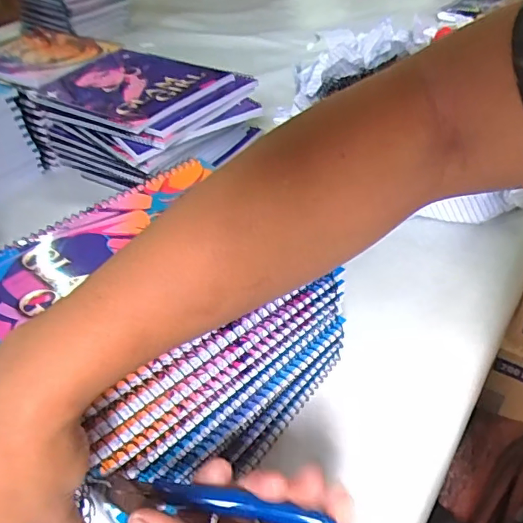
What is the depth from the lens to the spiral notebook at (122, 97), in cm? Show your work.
Opposite edges: (36, 101), (232, 77)
Physical size parallel to the image plane ≈ 22.8 cm
Size in pixels = √((232 − 36)² + (101 − 77)²) = 197 px
Focal length ≈ 480 px
Distance = focal length × physical size / size in pixels = 480 × 22.8 / 197 = 55.6 cm
